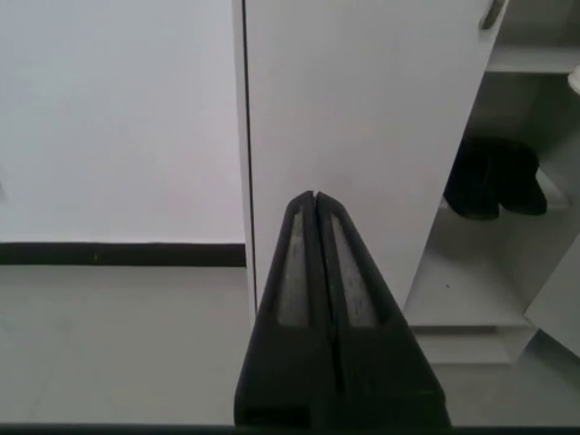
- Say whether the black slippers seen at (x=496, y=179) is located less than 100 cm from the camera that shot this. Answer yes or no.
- Yes
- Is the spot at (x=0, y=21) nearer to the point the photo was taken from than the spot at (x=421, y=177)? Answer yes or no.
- No
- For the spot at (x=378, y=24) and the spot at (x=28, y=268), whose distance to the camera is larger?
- The spot at (x=28, y=268)
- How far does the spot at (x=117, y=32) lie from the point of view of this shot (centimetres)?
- Roughly 64.2 cm
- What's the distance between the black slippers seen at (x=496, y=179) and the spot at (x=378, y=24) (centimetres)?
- Roughly 38.1 cm
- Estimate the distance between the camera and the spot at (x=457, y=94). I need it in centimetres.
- Roughly 43.5 cm
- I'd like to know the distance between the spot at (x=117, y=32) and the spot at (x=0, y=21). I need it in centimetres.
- Roughly 18.3 cm
